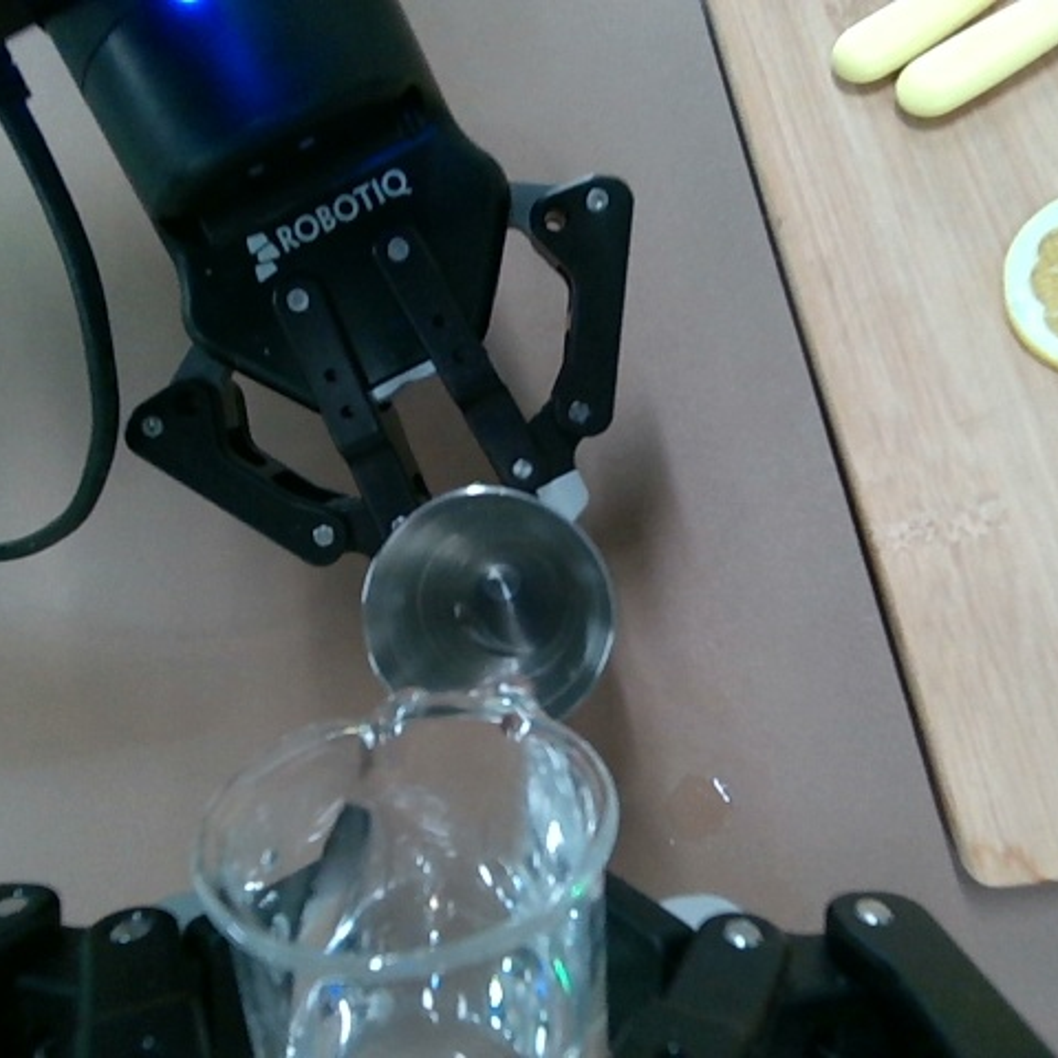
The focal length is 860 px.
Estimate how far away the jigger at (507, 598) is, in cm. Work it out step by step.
Physical size ≈ 5.1 cm
Endpoints: (367, 575), (615, 616)
Size in the image = √((615 − 367)² + (616 − 575)²) = 251 px
Distance = focal length × physical size / size in the image = 860 × 5.1 / 251 = 17.5 cm
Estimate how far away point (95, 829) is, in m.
0.335
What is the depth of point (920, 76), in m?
0.260
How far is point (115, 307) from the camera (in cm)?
40.9
